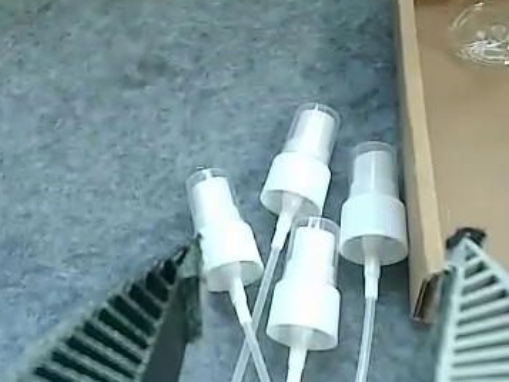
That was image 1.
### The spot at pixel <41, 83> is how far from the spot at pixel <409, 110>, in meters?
roughly 0.168 m

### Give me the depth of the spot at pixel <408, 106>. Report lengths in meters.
It's roughly 0.213 m from the lens.

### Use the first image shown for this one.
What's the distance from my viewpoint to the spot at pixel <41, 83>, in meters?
Its depth is about 0.288 m.

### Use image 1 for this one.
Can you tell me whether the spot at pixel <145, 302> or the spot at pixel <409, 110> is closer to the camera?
Should be the spot at pixel <145, 302>.

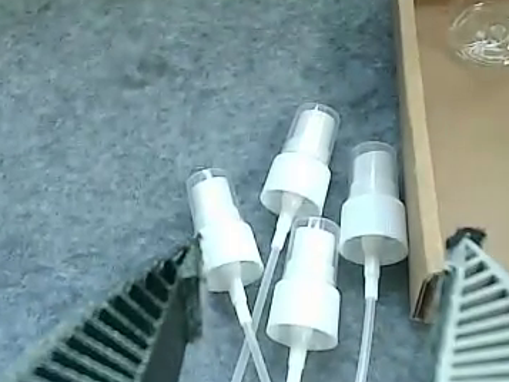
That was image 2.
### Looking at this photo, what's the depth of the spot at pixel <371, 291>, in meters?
It's about 0.216 m away.

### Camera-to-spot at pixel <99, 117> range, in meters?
Roughly 0.275 m from the viewpoint.

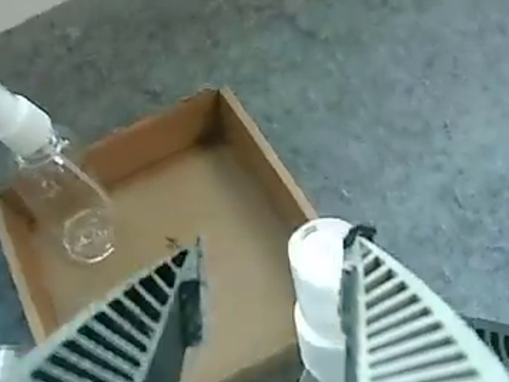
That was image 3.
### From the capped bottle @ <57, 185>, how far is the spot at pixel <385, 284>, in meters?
Somewhere around 0.239 m.

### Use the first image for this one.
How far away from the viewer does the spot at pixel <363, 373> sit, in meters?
Around 0.214 m.

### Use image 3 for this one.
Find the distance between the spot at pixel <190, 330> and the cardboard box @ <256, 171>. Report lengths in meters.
roughly 0.263 m

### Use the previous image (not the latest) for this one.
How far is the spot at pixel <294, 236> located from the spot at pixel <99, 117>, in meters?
roughly 0.107 m

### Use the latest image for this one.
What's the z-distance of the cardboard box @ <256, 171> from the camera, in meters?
Looks like 0.384 m.

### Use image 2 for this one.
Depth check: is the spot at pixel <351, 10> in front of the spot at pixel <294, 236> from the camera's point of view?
No.

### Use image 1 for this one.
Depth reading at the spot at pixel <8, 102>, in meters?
The spot at pixel <8, 102> sits about 0.285 m away.

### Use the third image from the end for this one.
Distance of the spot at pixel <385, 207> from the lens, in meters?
It's roughly 0.218 m from the lens.

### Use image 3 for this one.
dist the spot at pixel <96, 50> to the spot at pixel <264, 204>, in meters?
Somewhere around 0.179 m.

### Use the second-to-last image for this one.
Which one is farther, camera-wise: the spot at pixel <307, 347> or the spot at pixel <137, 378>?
The spot at pixel <307, 347> sits farther back.

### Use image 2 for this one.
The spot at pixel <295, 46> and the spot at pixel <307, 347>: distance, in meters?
Looks like 0.135 m.

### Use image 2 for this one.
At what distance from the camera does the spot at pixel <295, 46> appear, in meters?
The depth is 0.282 m.

